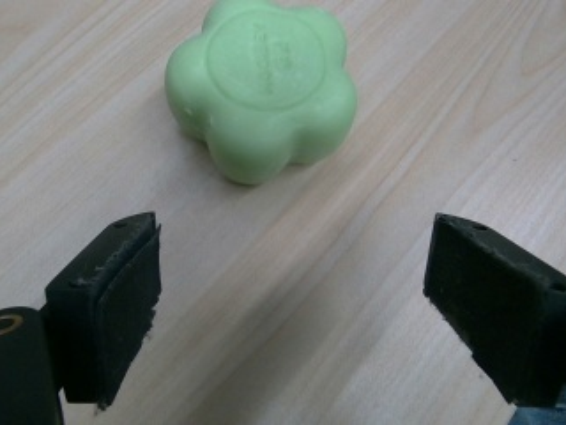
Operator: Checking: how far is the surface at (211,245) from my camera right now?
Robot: 13.7 centimeters.
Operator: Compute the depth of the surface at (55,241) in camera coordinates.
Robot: 13.1 centimeters.
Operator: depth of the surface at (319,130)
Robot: 12.1 centimeters.
